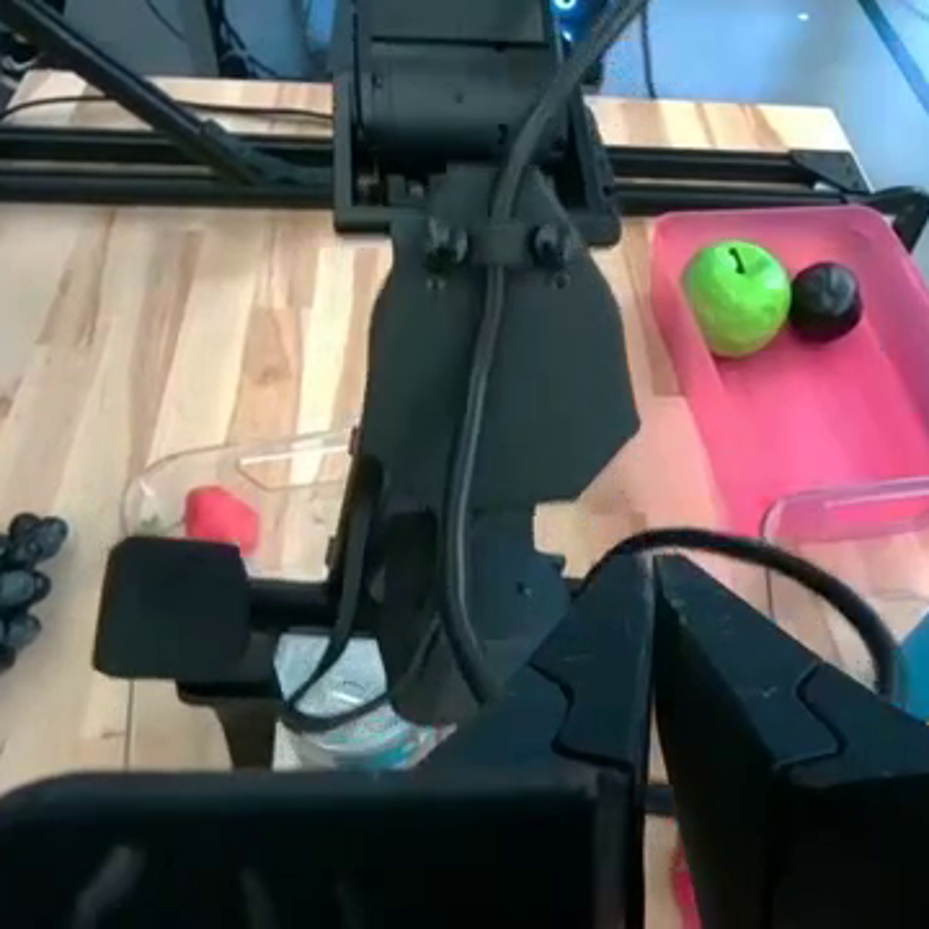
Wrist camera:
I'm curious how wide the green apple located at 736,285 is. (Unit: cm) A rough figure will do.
7

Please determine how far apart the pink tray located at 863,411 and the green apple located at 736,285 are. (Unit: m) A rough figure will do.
0.13

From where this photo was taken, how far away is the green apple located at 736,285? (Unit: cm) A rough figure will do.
57

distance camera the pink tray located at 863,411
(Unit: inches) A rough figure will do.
24

